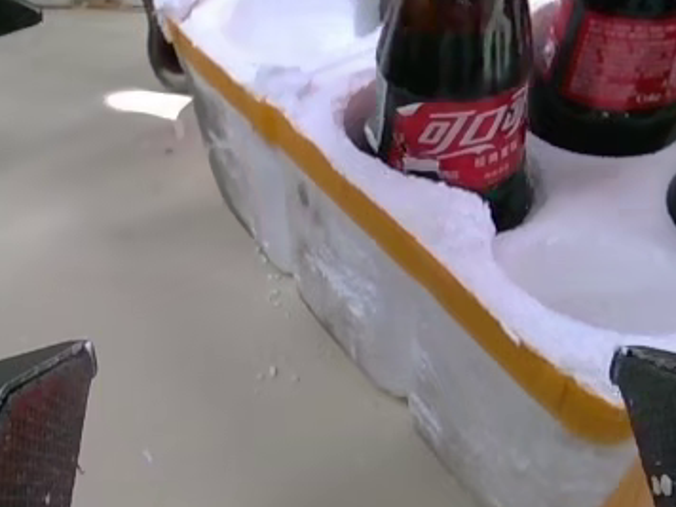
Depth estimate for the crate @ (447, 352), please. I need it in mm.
223 millimetres
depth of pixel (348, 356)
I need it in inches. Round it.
12 inches
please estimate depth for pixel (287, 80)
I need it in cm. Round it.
27 centimetres
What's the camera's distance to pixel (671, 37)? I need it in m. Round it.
0.27 metres
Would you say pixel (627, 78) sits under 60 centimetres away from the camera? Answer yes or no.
Yes
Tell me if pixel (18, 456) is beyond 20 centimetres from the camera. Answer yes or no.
No
